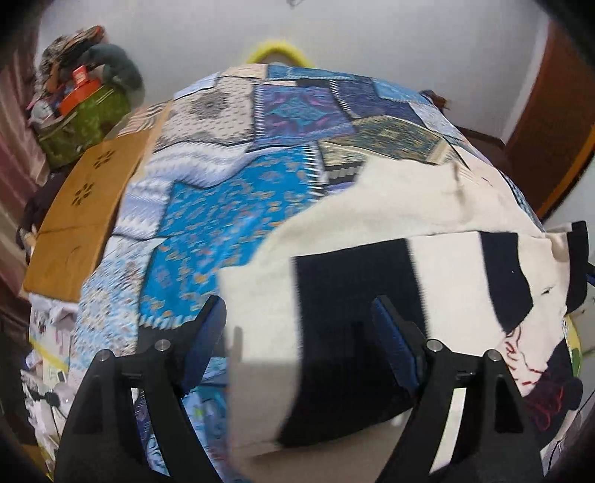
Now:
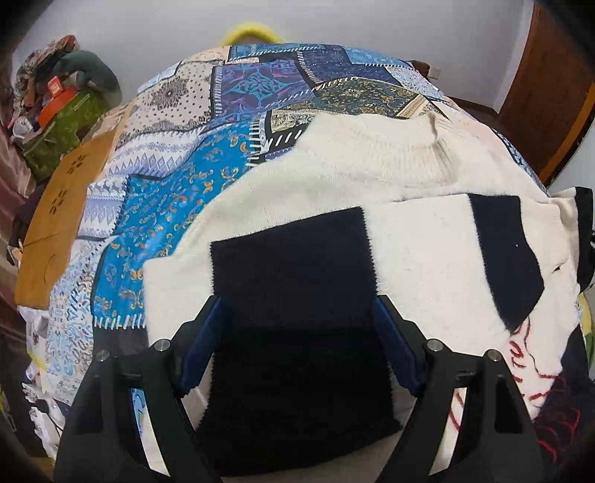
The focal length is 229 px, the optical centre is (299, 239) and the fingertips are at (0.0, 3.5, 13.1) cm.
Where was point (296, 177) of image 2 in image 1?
[357, 210]
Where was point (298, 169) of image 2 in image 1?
[358, 204]
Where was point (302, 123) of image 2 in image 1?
[354, 161]
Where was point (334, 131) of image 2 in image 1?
[384, 175]
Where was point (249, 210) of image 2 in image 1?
[319, 233]
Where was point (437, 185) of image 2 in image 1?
[458, 223]
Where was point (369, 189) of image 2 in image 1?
[410, 225]
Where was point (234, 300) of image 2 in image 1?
[313, 307]
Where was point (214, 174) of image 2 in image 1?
[276, 195]
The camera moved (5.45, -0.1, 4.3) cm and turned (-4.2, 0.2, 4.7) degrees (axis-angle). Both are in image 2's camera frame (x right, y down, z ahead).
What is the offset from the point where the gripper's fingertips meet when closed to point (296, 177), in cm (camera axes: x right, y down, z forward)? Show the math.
Match in image 1: (357, 210)
Lens distortion: small
Without the rotation = (357, 210) rotated by (4.2, -0.2, -4.7) degrees = (354, 188)
Parallax in x = 354 - 296 = 58 px
Pixels from centre = 354 - 299 = 55 px
Depth = (focal length * move right - pixels from centre * move ahead) / parallax = (229 * 5.45 - 55 * 4.3) / 58 = (1248.05 - 236.5) / 58 = 1011.55 / 58 = 17.4 cm
Right of the camera = (x - centre x) * depth / focal length = (296 - 299) * 17.4 / 229 = -0.2 cm
Down from the camera = (y - centre y) * depth / focal length = (177 - 239) * 17.4 / 229 = -4.7 cm
Offset = (right, down, depth) - fingertips = (-0.2, -4.7, 17.4) - (0.0, 3.5, 13.1) = (-0.2, -8.2, 4.3) cm
Between the fingers? no
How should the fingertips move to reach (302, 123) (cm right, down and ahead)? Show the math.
Match in image 1: (354, 161)
Lens distortion: too large to triangulate
Depth by eye ≈ 22.0 cm
Right of the camera ≈ 0.3 cm
Down from the camera ≈ -12.2 cm
Offset = (right, down, depth) - fingertips = (0.3, -12.2, 22.0) - (0.0, 3.5, 13.1) = (0.3, -15.7, 8.9) cm
Between the fingers? no
